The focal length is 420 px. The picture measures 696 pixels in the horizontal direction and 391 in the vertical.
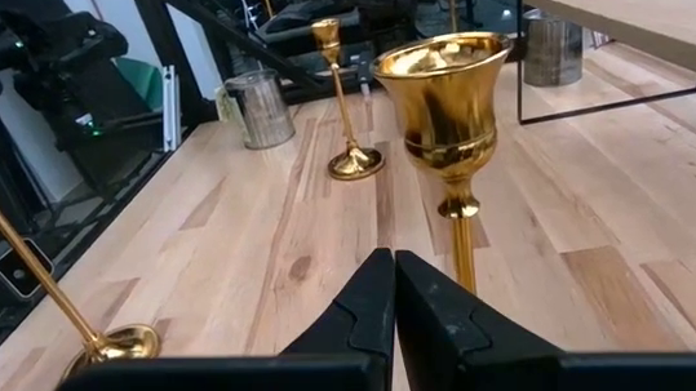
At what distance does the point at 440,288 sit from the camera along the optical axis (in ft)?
0.262

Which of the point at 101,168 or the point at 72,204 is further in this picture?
the point at 101,168

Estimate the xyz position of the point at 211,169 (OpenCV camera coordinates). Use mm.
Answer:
(-188, -36, 582)

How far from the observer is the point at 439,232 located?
35.3cm

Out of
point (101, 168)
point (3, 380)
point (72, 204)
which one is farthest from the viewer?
point (101, 168)

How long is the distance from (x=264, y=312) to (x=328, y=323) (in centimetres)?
26.8

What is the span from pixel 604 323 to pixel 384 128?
0.378 metres

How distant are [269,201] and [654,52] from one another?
0.362 metres

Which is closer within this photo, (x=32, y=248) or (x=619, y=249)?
(x=619, y=249)

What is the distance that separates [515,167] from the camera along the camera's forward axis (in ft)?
1.356

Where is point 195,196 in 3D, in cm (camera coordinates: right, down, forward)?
(-18.6, 0.2, 51.7)

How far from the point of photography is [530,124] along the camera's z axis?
0.486 meters

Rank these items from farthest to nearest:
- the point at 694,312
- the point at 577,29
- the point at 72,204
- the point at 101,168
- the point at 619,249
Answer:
the point at 101,168, the point at 72,204, the point at 577,29, the point at 619,249, the point at 694,312

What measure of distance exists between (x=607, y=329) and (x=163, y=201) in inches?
19.00

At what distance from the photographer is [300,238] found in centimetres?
39.4

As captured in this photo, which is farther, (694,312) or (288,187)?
(288,187)

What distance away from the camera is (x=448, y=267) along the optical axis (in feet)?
1.035

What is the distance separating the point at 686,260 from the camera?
0.887 ft

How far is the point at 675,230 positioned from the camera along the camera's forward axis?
0.295 m

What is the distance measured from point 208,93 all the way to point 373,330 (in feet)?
2.581

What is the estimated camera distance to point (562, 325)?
0.823 ft

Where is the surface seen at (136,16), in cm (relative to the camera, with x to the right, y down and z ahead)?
(-37.6, -31.9, 74.8)

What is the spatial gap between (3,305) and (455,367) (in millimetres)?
454
